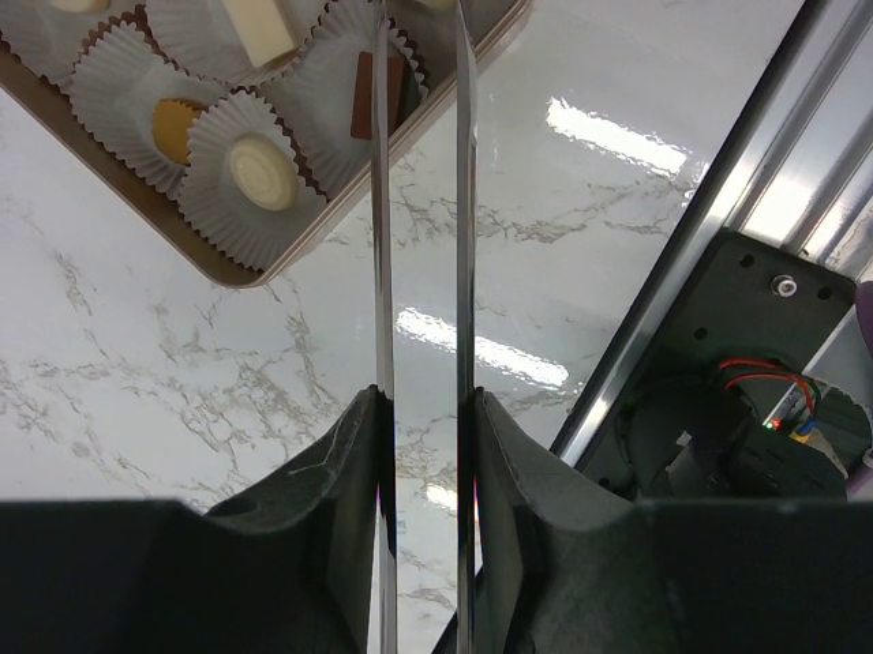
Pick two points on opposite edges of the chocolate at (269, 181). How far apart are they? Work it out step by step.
Real size ≈ 3.9 cm
Edges: (234, 142), (291, 205)
Apparent size = √((291 - 234)² + (205 - 142)²) = 85 px
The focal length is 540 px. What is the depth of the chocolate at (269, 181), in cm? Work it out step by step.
Depth = focal length · real size / apparent size = 540 · 3.9 / 85 = 24.8 cm
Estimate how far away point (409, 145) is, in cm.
23.4
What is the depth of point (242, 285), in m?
0.241
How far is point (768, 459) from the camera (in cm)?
17.3
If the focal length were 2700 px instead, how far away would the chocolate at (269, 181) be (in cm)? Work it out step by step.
Depth = focal length · real size / apparent size = 2700 · 3.9 / 85 = 123.9 cm
